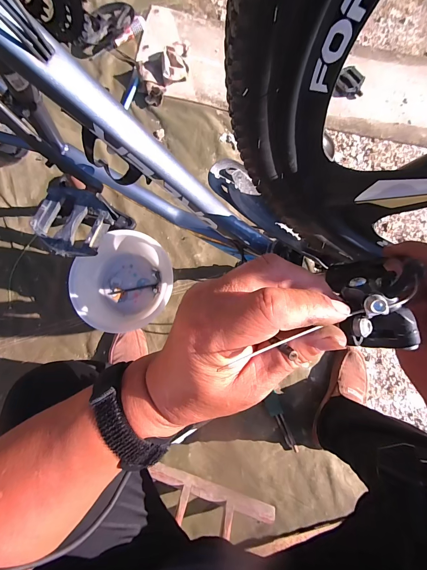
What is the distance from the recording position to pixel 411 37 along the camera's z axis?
0.86 metres

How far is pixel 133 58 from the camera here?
0.84m

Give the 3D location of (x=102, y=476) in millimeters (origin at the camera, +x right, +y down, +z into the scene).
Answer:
(-79, 136, 203)

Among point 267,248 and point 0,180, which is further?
point 0,180

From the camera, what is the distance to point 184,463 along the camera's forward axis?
2.305 feet

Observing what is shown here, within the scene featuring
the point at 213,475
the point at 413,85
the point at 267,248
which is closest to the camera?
the point at 267,248

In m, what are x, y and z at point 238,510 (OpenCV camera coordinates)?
(0.057, 0.522, 0.658)

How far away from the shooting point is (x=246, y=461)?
69.9 cm

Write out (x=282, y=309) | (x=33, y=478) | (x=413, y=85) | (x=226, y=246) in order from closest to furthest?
1. (x=282, y=309)
2. (x=33, y=478)
3. (x=226, y=246)
4. (x=413, y=85)

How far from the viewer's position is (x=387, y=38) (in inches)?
34.01

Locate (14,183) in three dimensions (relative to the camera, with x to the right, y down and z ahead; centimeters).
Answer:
(-54.7, -27.9, 78.1)

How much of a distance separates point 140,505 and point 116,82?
3.290 ft

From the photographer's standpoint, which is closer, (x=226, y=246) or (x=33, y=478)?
(x=33, y=478)

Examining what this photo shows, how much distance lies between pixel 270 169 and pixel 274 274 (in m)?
0.16

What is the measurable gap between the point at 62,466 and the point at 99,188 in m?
0.31

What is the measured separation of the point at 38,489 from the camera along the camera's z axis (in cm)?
19.2

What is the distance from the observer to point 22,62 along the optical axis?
284 mm

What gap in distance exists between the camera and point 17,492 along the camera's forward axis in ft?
0.63

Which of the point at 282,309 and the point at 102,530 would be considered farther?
the point at 102,530

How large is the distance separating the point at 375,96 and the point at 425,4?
0.36 metres

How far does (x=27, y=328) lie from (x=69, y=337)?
116 mm

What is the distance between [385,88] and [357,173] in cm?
80.8

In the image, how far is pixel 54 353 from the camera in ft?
2.46
